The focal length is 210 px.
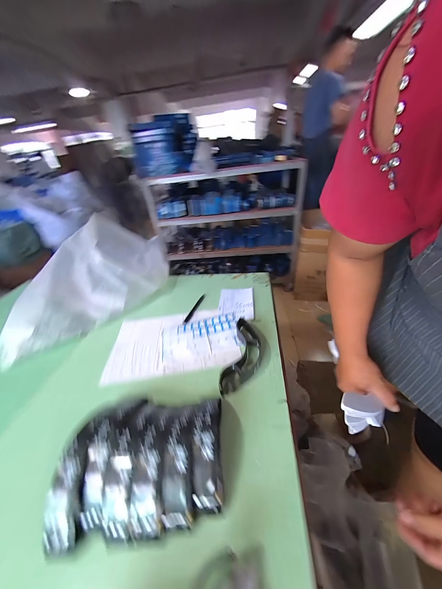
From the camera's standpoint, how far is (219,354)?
1.568 feet

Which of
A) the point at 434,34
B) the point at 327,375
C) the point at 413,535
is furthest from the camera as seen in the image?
the point at 327,375

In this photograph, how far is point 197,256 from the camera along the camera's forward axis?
5.666ft

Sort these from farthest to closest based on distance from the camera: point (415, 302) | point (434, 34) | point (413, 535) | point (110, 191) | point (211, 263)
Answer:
point (211, 263), point (110, 191), point (415, 302), point (413, 535), point (434, 34)

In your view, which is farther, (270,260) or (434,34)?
(270,260)

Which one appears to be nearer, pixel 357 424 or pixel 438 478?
pixel 357 424

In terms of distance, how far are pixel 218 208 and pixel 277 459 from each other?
4.866ft

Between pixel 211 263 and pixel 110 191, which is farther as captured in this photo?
pixel 211 263

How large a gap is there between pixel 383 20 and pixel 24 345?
114.94 inches

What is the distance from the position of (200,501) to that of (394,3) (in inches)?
106.16

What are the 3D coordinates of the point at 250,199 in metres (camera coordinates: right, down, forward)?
(0.221, -0.722, 1.573)

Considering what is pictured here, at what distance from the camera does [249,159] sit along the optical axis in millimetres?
1334

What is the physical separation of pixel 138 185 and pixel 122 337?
1.448 meters

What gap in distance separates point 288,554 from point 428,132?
0.420 meters

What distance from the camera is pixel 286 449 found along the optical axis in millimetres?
322

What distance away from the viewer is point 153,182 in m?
1.466

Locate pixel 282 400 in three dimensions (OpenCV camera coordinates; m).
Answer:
(0.113, 0.195, 0.381)

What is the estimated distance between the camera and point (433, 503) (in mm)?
326

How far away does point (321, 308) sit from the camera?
5.354 ft

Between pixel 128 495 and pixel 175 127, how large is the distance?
1.878 metres

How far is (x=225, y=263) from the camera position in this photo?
184.6cm

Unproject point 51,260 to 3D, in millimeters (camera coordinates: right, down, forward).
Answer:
(-485, -97, 593)

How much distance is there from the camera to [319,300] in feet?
5.598
